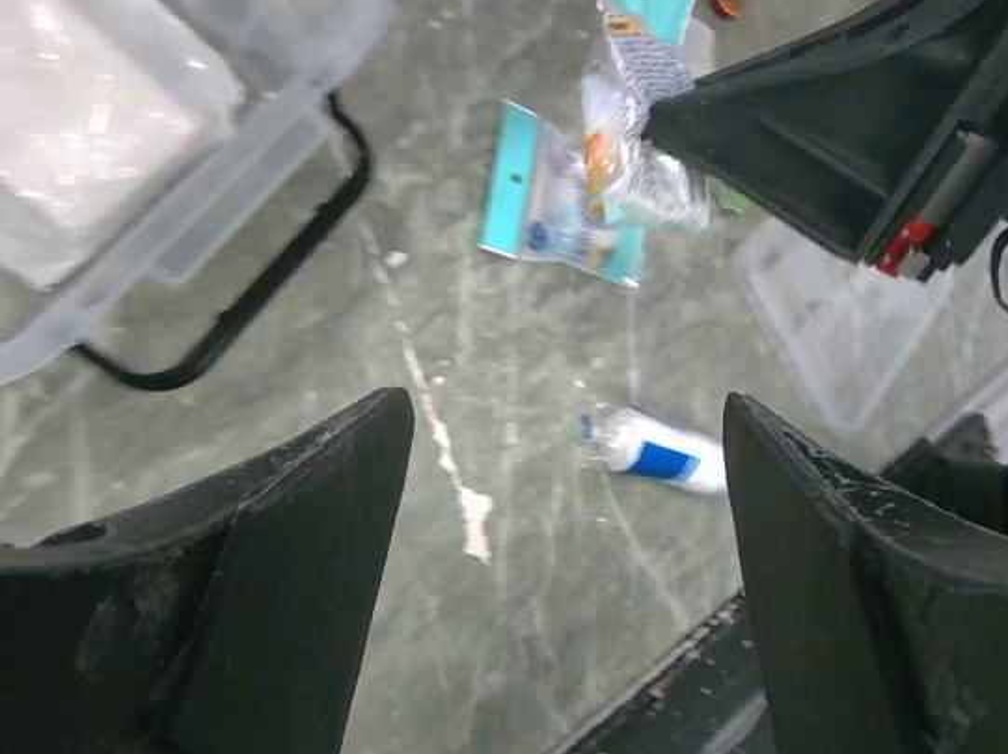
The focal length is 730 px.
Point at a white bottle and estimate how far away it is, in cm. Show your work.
Location: (626, 442)
Edges: (648, 476), (662, 422)
Size in pixels = sqrt((662 - 648)^2 + (476 - 422)^2) = 56 px
Physical size ≈ 2.9 cm
Depth = focal length * physical size / size in pixels = 730 * 2.9 / 56 = 37.8 cm
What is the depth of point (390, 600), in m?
0.323
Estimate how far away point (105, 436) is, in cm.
26.6
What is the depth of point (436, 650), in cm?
33.3
